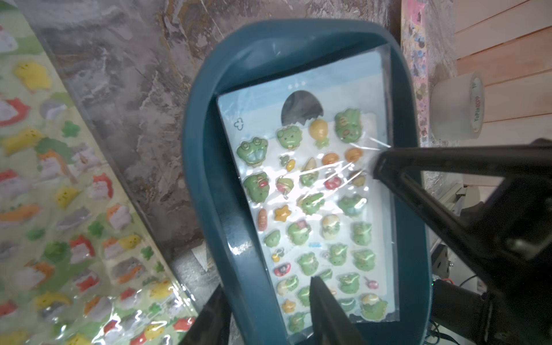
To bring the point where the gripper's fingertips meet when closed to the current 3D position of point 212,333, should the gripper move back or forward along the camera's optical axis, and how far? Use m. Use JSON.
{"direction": "back", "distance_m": 0.031}

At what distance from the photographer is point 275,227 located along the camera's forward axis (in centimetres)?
12.5

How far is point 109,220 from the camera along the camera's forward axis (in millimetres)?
101

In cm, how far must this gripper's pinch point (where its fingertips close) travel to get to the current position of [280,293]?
5.6

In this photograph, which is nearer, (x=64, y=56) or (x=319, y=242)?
(x=64, y=56)

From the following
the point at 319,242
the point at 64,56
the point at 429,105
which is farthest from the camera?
the point at 429,105

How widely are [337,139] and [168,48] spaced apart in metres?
0.110

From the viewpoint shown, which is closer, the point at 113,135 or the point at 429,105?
the point at 113,135

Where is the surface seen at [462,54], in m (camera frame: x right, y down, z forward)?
(0.398, -0.238, 0.402)

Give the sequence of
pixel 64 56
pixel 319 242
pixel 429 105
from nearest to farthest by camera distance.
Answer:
pixel 64 56, pixel 319 242, pixel 429 105

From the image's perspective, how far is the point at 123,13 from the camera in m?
0.101

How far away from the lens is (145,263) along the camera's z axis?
111mm

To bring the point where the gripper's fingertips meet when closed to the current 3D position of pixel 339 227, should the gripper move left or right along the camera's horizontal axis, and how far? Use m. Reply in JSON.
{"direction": "right", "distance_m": 0.046}

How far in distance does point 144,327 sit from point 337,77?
0.173 metres

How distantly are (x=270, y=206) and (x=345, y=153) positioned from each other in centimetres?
5.5

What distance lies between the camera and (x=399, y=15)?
247 mm

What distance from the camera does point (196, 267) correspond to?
0.126 m

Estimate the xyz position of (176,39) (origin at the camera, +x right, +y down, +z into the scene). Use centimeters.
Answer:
(-5.6, -7.6, 11.4)

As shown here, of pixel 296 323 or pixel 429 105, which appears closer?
pixel 296 323

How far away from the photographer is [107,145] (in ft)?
0.326

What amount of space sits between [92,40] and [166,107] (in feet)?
0.134

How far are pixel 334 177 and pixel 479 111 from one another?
1.200 feet

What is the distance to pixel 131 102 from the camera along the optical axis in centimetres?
10.4

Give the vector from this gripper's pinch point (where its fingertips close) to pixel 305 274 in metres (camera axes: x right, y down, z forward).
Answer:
(0.025, 0.016, 0.044)

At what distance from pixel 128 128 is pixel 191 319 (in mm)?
116

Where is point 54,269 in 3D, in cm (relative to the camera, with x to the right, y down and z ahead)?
(-10.3, 4.1, 9.1)

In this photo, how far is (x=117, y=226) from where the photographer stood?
0.103 meters
